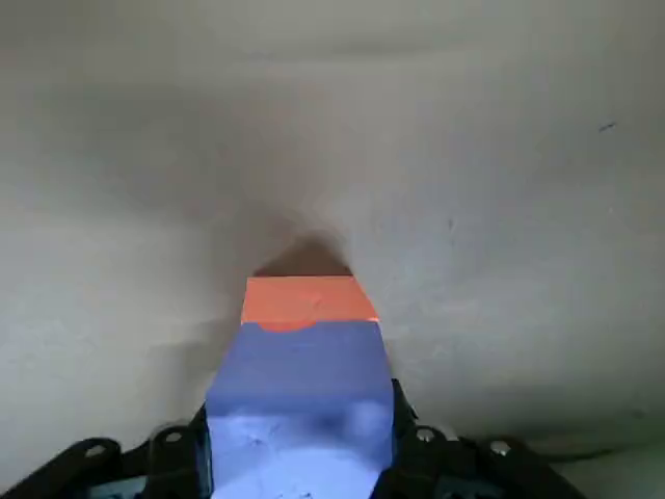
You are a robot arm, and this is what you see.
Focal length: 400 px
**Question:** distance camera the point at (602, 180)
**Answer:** Maybe 9.3 in.

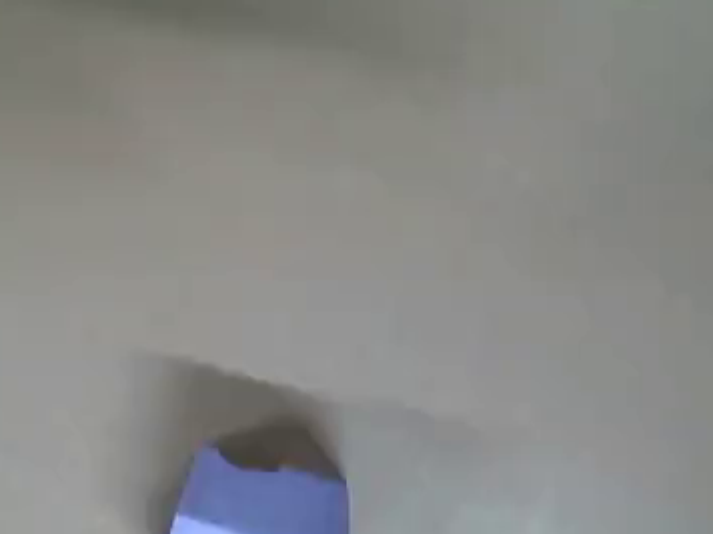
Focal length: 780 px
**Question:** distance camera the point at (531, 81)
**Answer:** Maybe 10.9 in.

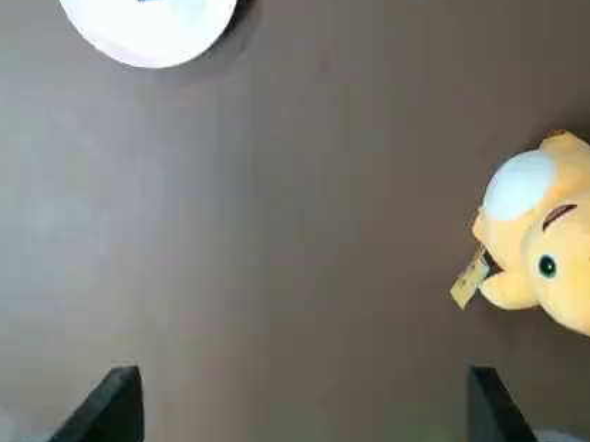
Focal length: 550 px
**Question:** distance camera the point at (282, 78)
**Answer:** Maybe 22.0 in.

